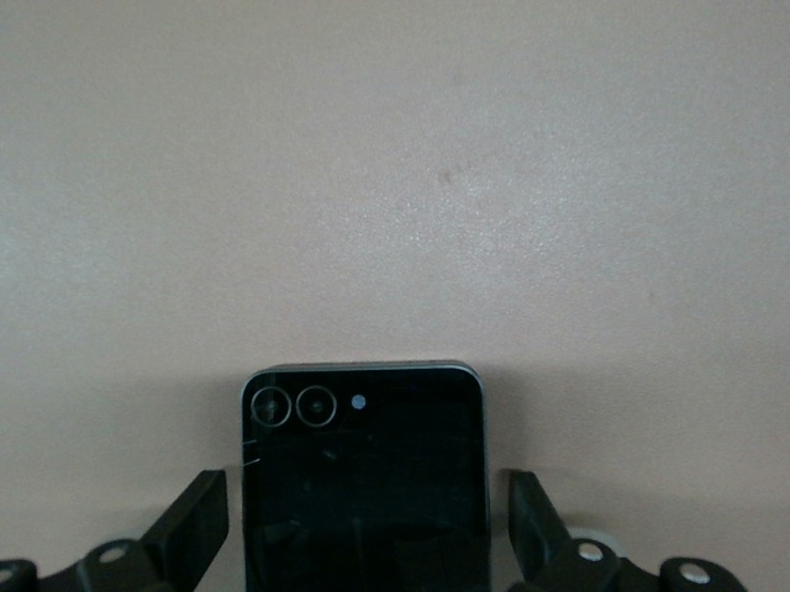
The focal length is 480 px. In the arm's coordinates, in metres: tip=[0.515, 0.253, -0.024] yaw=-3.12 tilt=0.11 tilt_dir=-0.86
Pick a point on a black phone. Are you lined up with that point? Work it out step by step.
Black phone: at (365, 475)
Spot straight below the gripper: (368, 482)
Gap right in the image: about 0.003 m
Gap up in the image: about 0.014 m
Image right, in the arm's axes = (cos(yaw), sin(yaw)) = (cos(-3.12), sin(-3.12)) = (-1.000, -0.022)
Image up, in the arm's axes = (-sin(yaw), cos(yaw)) = (0.022, -1.000)
Move = gap right * image right + gap up * image up = 0.003 * (-1.000, -0.022) + 0.014 * (0.022, -1.000) = (-0.003, -0.014) m
Goal = tip + move = (0.515, 0.253) + (-0.003, -0.014) = (0.512, 0.239) m
Distance to move = sqrt((-0.003)^2 + (-0.014)^2) = 0.014 m
Lined up (within 0.02 m)? 0.014 < 0.02, so yes
